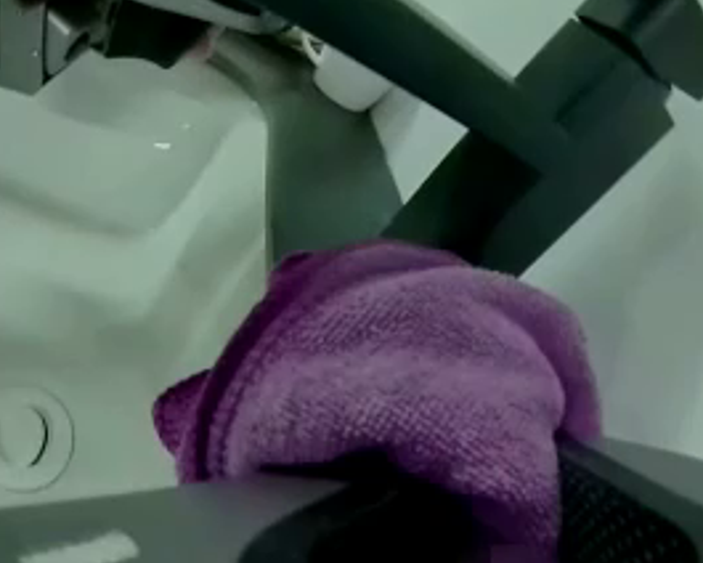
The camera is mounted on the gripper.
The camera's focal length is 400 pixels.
**Looking at this photo, what's the depth of the purple cloth at (388, 375), in centimetres? Return JSON.**
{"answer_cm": 7.7}

**The surface at (518, 189) and the surface at (324, 73): which one is nearer to the camera? Return JSON.**
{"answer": "surface at (518, 189)"}

**What's the camera's distance to the surface at (624, 296), in centimetres? Return JSON.**
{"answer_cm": 13.7}

**What's the z-distance of the surface at (449, 179) from the camera, in centimetres? Return JSON.**
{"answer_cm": 13.2}

**Which is more close to camera, the surface at (324, 476) or the surface at (677, 134)? Return JSON.**
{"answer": "surface at (324, 476)"}

**what is distance of the surface at (638, 6) to the camera
(Unit: centimetres) Return JSON.**
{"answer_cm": 7.5}

